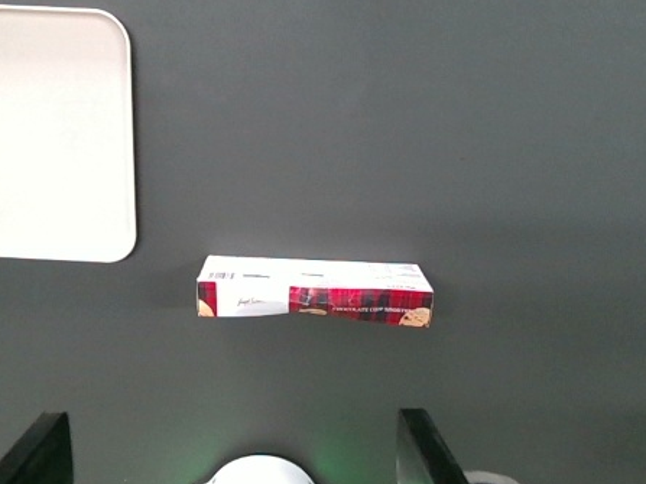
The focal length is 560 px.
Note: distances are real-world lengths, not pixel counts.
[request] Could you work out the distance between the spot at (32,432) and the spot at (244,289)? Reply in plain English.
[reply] They're about 41.7 centimeters apart.
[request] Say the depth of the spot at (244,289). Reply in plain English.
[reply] Estimated at 54.6 centimeters.
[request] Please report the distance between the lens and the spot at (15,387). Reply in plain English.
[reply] It's 65.1 centimeters away.
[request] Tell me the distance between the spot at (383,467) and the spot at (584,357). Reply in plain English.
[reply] Around 27.6 centimeters, point to point.
